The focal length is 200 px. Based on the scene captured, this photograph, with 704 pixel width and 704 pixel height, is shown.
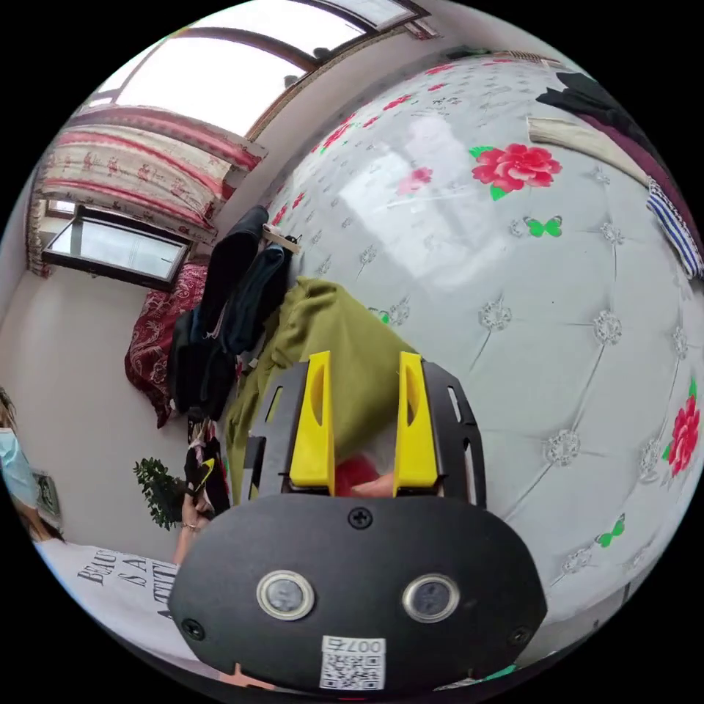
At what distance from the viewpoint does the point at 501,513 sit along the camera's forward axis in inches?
5.28

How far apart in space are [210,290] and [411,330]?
0.537m

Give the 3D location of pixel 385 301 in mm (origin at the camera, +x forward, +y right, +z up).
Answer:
(295, 49, 87)

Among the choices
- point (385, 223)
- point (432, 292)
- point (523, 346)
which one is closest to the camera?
point (523, 346)

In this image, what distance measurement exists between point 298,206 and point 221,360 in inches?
27.20

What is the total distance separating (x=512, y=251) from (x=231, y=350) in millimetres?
675

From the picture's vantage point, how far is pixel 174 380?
2.128 feet

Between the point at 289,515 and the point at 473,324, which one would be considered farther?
the point at 473,324

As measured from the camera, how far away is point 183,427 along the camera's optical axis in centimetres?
126.1

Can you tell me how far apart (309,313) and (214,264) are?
1.042 feet

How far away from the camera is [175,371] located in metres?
0.617

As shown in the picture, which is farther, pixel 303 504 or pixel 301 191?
pixel 301 191

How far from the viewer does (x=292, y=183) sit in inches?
33.88

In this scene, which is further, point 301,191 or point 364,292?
point 301,191

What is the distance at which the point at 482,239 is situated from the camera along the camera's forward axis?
0.661 feet

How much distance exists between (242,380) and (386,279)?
1.815ft

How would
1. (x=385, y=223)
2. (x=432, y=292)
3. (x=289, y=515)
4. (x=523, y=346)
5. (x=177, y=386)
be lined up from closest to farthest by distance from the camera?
(x=289, y=515), (x=523, y=346), (x=432, y=292), (x=385, y=223), (x=177, y=386)

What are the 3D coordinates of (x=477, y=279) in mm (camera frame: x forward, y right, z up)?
(203, 147, 95)

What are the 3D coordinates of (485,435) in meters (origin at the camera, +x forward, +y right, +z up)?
(0.170, 0.132, -0.075)

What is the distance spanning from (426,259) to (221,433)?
1.027 metres

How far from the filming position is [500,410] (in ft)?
0.544

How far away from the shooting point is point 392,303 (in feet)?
0.933

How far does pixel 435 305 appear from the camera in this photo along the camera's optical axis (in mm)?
237
